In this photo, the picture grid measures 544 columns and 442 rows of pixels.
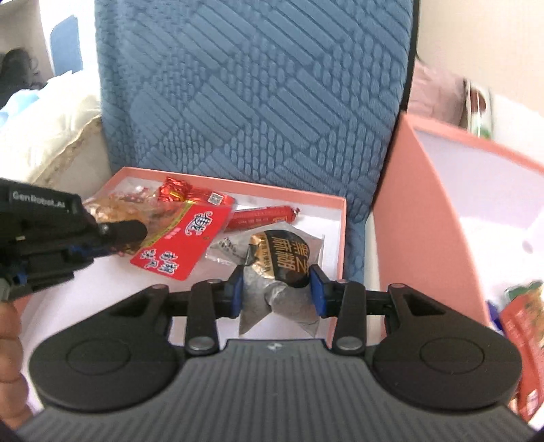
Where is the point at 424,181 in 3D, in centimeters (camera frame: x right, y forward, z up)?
(10.6, 15.9, 2.2)

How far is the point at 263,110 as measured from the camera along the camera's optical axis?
0.761ft

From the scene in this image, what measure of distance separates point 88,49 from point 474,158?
1.722 metres

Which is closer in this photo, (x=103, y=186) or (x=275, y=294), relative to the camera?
(x=275, y=294)

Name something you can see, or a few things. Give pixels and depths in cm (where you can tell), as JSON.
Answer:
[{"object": "red sausage stick", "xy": [262, 216], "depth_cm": 26.4}, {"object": "blue textured cushion", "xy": [254, 88], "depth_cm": 22.0}, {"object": "tray", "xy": [335, 203], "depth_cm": 26.9}, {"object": "red snack pack", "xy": [520, 326]}]

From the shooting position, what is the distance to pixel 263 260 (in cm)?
11.9

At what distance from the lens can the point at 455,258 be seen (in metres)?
0.106

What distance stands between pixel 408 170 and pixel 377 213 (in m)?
0.080

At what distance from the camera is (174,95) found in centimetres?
24.1

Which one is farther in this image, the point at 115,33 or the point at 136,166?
the point at 136,166

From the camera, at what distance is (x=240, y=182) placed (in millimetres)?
283

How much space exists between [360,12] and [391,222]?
0.188 metres

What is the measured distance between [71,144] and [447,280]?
15.11 inches

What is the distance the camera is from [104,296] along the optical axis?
0.210 metres

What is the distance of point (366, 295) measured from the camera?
83mm

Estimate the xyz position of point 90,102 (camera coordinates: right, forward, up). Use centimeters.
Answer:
(-26.9, 26.6, 15.7)

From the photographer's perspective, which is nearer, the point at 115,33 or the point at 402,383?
the point at 402,383

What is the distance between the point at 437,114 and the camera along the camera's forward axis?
0.666m
